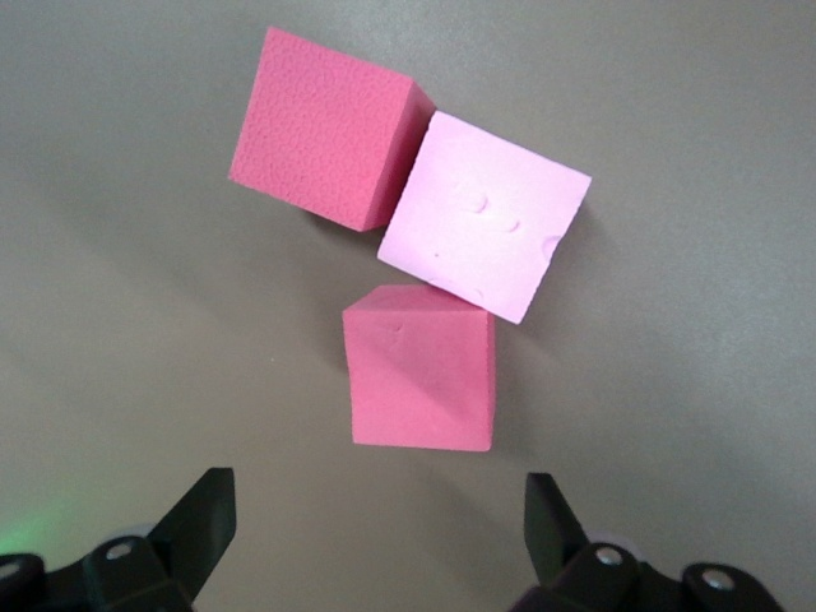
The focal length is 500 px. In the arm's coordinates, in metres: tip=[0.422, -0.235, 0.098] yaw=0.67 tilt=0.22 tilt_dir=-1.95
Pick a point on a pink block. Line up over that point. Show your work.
Pink block: pixel (335, 124)
Where the gripper would land: (408, 435)
Gap right in the image ≈ -0.026 m
Gap up in the image ≈ 0.127 m
Image right, in the arm's axes = (cos(yaw), sin(yaw)) = (cos(0.67), sin(0.67)) = (0.784, 0.621)
Image up, in the arm's axes = (-sin(yaw), cos(yaw)) = (-0.621, 0.784)
Move = gap right × image right + gap up × image up = -0.026 × (0.784, 0.621) + 0.127 × (-0.621, 0.784) = (-0.099, 0.083) m
Goal = tip + move = (0.422, -0.235) + (-0.099, 0.083) = (0.323, -0.152) m
Distance to move = √((-0.099)² + 0.083²) = 0.129 m
Lined up already (within 0.02 m)? 0.129 ≥ 0.02, so no
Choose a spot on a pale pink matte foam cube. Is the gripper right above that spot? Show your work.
Pale pink matte foam cube: pixel (421, 347)
Where the gripper would land: (408, 435)
Gap right in the image ≈ 0.005 m
Gap up in the image ≈ 0.039 m
Image right, in the arm's axes = (cos(yaw), sin(yaw)) = (cos(0.67), sin(0.67)) = (0.784, 0.621)
Image up, in the arm's axes = (-sin(yaw), cos(yaw)) = (-0.621, 0.784)
Move = gap right × image right + gap up × image up = 0.005 × (0.784, 0.621) + 0.039 × (-0.621, 0.784) = (-0.020, 0.034) m
Goal = tip + move = (0.422, -0.235) + (-0.020, 0.034) = (0.402, -0.201) m
Distance to move = √((-0.020)² + 0.034²) = 0.039 m
Lined up (within 0.02 m)? 0.039 ≥ 0.02, so no
